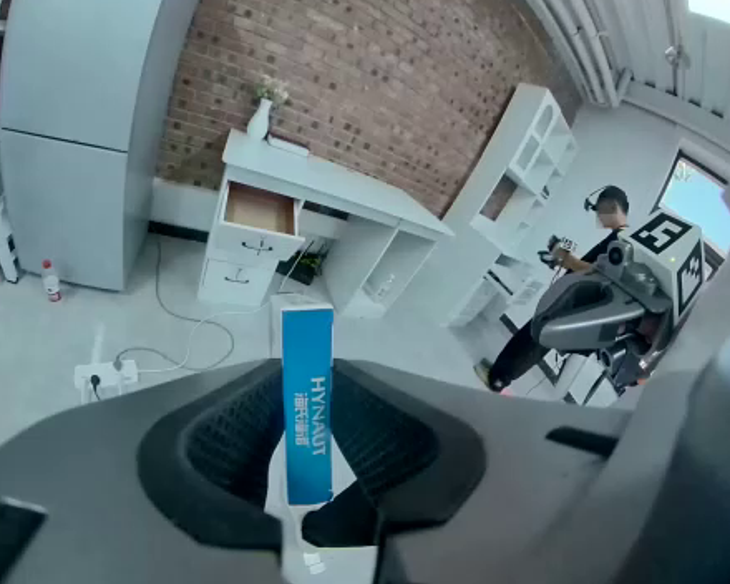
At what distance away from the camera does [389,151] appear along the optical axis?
5.367ft

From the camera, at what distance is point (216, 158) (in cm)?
115.3

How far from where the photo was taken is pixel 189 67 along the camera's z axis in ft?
2.408

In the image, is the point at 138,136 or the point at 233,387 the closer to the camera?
the point at 233,387

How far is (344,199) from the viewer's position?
3.409 ft

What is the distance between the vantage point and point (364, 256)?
1545mm

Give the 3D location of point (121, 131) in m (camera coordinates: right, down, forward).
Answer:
(-0.751, -0.481, 0.446)

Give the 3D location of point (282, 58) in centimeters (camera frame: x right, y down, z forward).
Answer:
(-38.3, -123.0, 92.2)

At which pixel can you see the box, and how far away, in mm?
[307, 407], 108 mm

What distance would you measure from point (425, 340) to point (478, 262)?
754 millimetres

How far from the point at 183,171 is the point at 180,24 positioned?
2.742ft

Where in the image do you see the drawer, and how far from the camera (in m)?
[261, 209], 1.014 m

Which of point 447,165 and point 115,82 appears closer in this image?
point 115,82

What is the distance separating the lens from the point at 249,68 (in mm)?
885

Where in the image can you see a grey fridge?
(92, 83)

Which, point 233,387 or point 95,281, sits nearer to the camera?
point 233,387

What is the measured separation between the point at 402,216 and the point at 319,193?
19.14 inches

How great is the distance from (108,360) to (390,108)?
208.0cm

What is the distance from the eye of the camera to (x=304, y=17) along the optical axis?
80.1cm

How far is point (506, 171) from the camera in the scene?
6.296 ft
